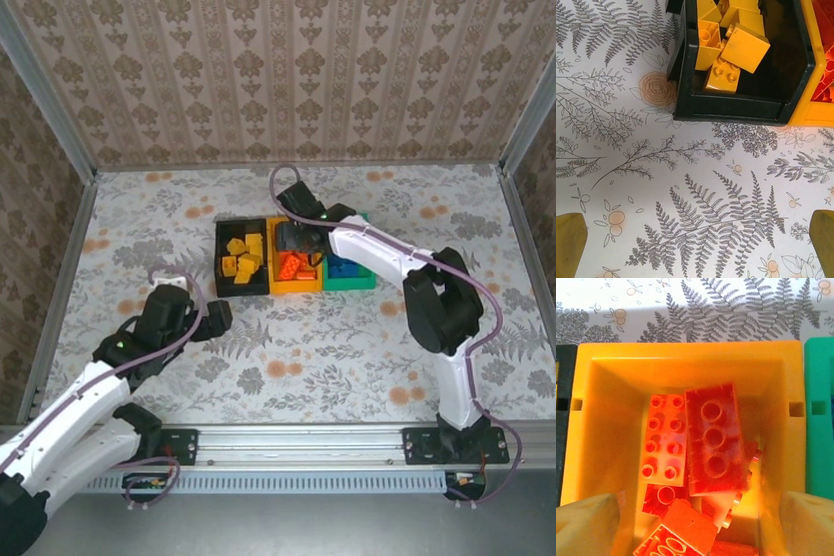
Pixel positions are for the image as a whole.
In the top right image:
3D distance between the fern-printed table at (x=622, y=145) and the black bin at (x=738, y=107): 111 millimeters
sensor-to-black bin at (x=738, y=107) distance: 203 millimeters
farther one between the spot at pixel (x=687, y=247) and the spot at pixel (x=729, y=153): the spot at pixel (x=729, y=153)
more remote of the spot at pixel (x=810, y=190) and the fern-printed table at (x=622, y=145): the spot at pixel (x=810, y=190)
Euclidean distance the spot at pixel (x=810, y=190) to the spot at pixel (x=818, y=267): 78 millimeters
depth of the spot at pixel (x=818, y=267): 233 millimeters
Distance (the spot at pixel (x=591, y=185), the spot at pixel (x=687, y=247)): 99 millimeters
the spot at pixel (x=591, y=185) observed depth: 189 millimeters
